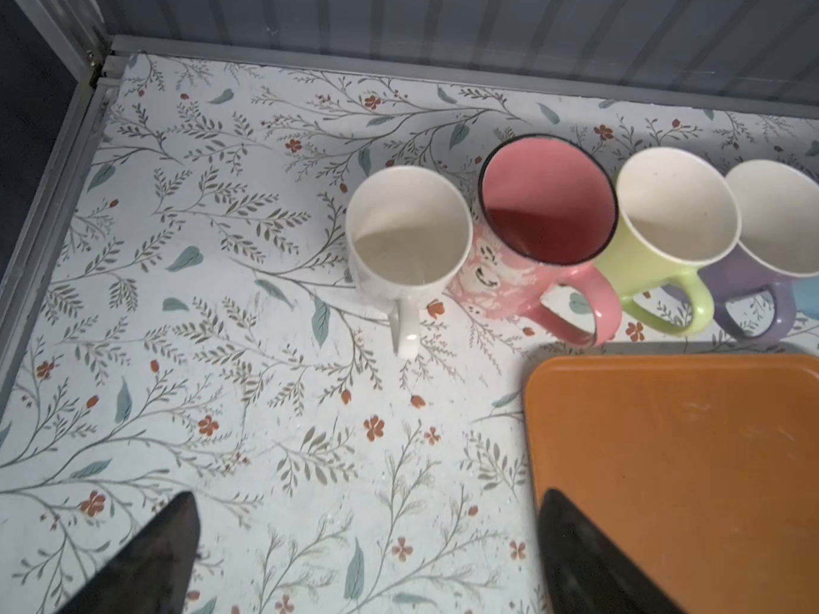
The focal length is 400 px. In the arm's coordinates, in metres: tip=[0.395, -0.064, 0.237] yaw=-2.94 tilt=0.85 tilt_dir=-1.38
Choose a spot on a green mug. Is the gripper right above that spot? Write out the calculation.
Green mug: pixel (674, 217)
Where the gripper would land: (358, 478)
Gap right in the image ~ 0.239 m
Gap up in the image ~ 0.171 m
Image right, in the arm's axes = (cos(yaw), sin(yaw)) = (cos(-2.94), sin(-2.94)) = (-0.980, -0.200)
Image up, in the arm's axes = (-sin(yaw), cos(yaw)) = (0.200, -0.980)
Move = gap right * image right + gap up * image up = 0.239 * (-0.980, -0.200) + 0.171 * (0.200, -0.980) = (-0.200, -0.215) m
Target = tip + move = (0.395, -0.064) + (-0.200, -0.215) = (0.195, -0.279) m
Length of the move = sqrt((-0.200)**2 + (-0.215)**2) = 0.294 m
Lined up (within 0.02 m)? 0.294 >= 0.02, so no
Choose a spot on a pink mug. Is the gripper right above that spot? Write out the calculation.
Pink mug: pixel (547, 205)
Where the gripper would land: (358, 478)
Gap right in the image ~ 0.140 m
Gap up in the image ~ 0.177 m
Image right, in the arm's axes = (cos(yaw), sin(yaw)) = (cos(-2.94), sin(-2.94)) = (-0.980, -0.200)
Image up, in the arm's axes = (-sin(yaw), cos(yaw)) = (0.200, -0.980)
Move = gap right * image right + gap up * image up = 0.140 * (-0.980, -0.200) + 0.177 * (0.200, -0.980) = (-0.102, -0.201) m
Target = tip + move = (0.395, -0.064) + (-0.102, -0.201) = (0.293, -0.265) m
Length of the move = sqrt((-0.102)**2 + (-0.201)**2) = 0.225 m
Lined up (within 0.02 m)? 0.225 >= 0.02, so no
